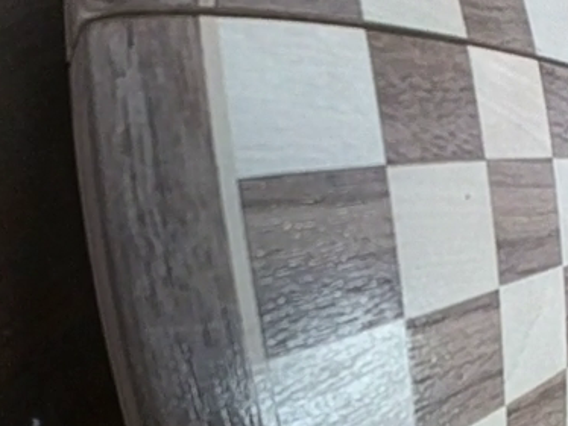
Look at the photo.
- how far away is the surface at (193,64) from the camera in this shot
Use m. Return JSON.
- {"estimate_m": 0.085}
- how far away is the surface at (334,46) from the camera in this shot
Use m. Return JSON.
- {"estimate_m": 0.101}
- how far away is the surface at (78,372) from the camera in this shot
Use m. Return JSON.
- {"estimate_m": 0.090}
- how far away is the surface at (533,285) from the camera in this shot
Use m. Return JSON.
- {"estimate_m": 0.132}
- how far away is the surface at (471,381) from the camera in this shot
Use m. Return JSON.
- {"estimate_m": 0.116}
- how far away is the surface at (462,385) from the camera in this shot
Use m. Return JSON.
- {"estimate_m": 0.114}
